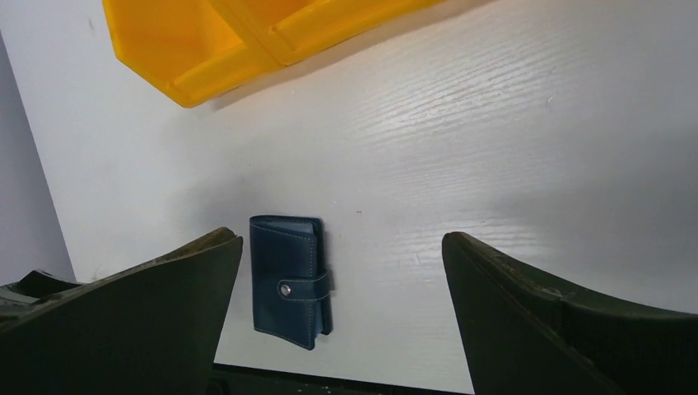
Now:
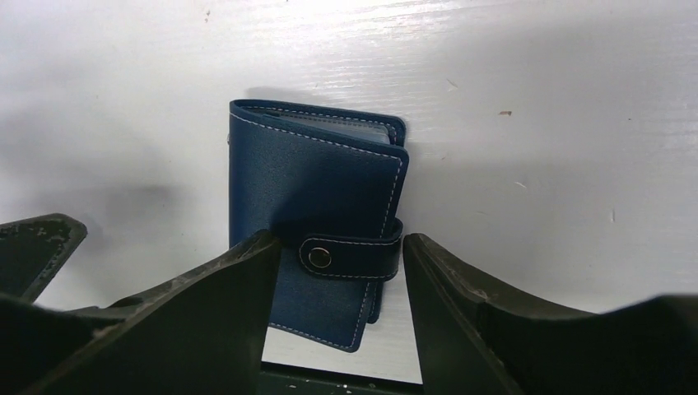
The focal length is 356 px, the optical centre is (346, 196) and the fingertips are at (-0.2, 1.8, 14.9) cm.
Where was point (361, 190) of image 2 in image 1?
[297, 253]
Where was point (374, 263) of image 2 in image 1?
[310, 291]
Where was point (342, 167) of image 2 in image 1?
[290, 245]
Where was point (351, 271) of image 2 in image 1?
[300, 296]
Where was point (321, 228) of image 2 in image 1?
[285, 274]
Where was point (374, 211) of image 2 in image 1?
[307, 264]
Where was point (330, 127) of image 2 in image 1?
[288, 225]
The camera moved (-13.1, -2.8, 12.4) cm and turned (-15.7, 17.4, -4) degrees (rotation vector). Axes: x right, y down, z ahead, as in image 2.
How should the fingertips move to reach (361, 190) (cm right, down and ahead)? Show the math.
Match in image 1: (297, 253)
Lens distortion: small
Without the rotation = (297, 253) rotated by (15.7, -17.4, 4) degrees = (177, 147)
Shift in x = 177 − 361 = -184 px
Pixels from centre = 177 − 346 = -169 px
Depth = (focal length × move right − pixels from centre × move ahead) ÷ shift = (356 × (-13.1) − (-169) × 12.4) ÷ (-184) = (-4663.6 − (-2095.6)) ÷ (-184) = -2568 ÷ (-184) = 14.0 cm
Right of the camera = (x − centre x) × depth ÷ focal length = (361 − 346) × 14.0 ÷ 356 = 0.6 cm
Down from the camera = (y − centre y) × depth ÷ focal length = (190 − 196) × 14.0 ÷ 356 = -0.2 cm
Offset = (right, down, depth) − fingertips = (0.6, -0.2, 14.0) − (-0.2, 1.8, 14.9) = (0.8, -2.0, -0.9) cm
Between the fingers? no
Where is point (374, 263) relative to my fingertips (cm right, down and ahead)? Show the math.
Match in image 1: (310, 291)
Lens distortion: small
Without the rotation = (310, 291) rotated by (15.7, -17.4, 4) degrees = (193, 187)
Shift in x = 193 − 374 = -181 px
Pixels from centre = 193 − 346 = -153 px
Depth = (focal length × move right − pixels from centre × move ahead) ÷ shift = (356 × (-13.1) − (-153) × 12.4) ÷ (-181) = (-4663.6 − (-1897.2)) ÷ (-181) = -2766.4 ÷ (-181) = 15.3 cm
Right of the camera = (x − centre x) × depth ÷ focal length = (374 − 346) × 15.3 ÷ 356 = 1.2 cm
Down from the camera = (y − centre y) × depth ÷ focal length = (263 − 196) × 15.3 ÷ 356 = 2.9 cm
Offset = (right, down, depth) − fingertips = (1.2, 2.9, 15.3) − (-0.2, 1.8, 14.9) = (1.4, 1.1, 0.4) cm
Between the fingers? yes
